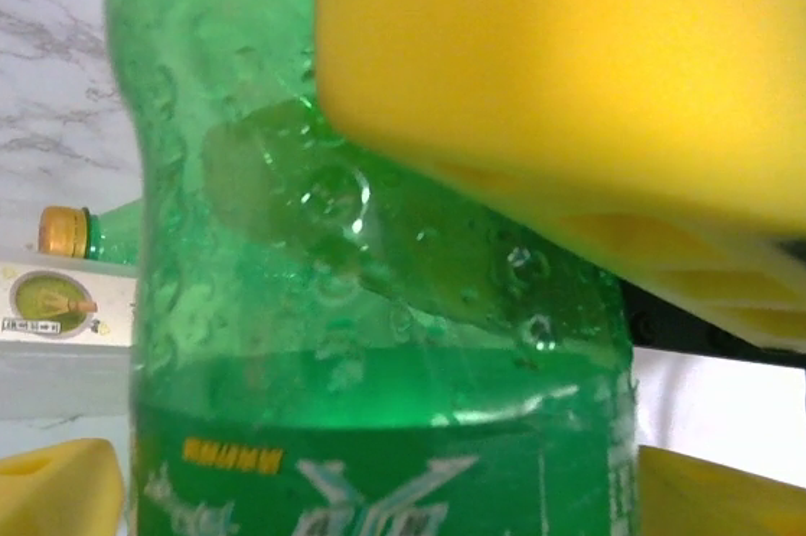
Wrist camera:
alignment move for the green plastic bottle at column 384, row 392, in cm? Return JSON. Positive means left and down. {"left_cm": -0.2, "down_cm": -3.8}
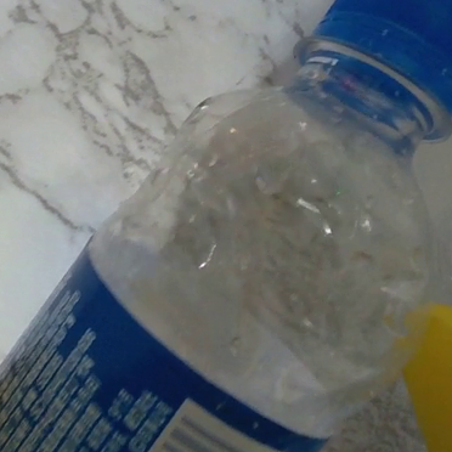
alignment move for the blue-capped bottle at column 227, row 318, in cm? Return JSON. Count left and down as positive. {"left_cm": -0.7, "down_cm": -2.3}
